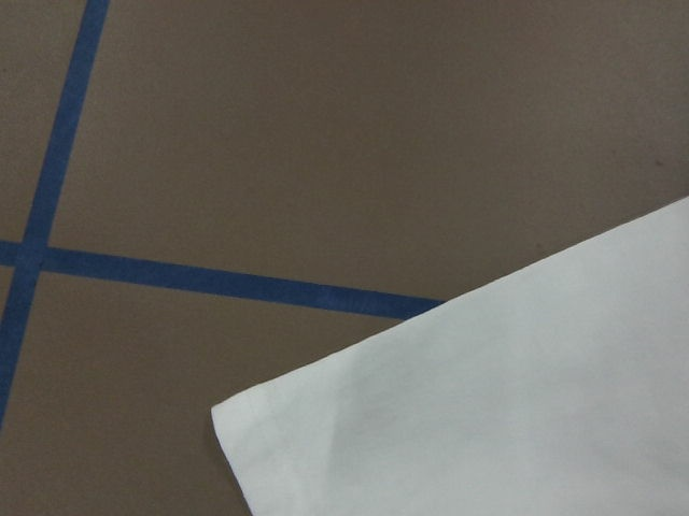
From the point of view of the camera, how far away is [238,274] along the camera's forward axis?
0.201m

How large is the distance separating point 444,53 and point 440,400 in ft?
0.501

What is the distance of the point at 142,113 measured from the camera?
0.700 ft

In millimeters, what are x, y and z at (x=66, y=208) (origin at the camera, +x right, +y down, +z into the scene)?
(-113, -22, 203)

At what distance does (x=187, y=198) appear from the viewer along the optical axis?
0.207 m

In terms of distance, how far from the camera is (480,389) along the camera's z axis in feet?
0.644

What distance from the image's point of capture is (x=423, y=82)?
224 mm

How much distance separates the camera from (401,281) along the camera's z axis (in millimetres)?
204

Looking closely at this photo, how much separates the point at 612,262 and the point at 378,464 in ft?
0.418

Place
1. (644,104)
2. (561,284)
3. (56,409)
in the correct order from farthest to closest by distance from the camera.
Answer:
(644,104), (561,284), (56,409)

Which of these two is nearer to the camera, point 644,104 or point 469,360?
point 469,360

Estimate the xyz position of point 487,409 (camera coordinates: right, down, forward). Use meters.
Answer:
(0.055, 0.058, 0.195)

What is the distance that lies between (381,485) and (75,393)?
12.0cm

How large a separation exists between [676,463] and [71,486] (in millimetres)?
229

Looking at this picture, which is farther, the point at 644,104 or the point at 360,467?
the point at 644,104

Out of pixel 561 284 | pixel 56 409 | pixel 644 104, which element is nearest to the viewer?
pixel 56 409

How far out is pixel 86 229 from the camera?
7.93 inches

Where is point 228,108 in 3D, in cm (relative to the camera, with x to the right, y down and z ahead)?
(-5.0, -6.6, 21.6)

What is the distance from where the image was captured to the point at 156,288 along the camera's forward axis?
0.198 meters

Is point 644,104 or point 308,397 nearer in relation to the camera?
point 308,397

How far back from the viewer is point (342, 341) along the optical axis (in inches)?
7.79

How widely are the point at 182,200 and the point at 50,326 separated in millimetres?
70

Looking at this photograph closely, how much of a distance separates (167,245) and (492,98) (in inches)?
6.08
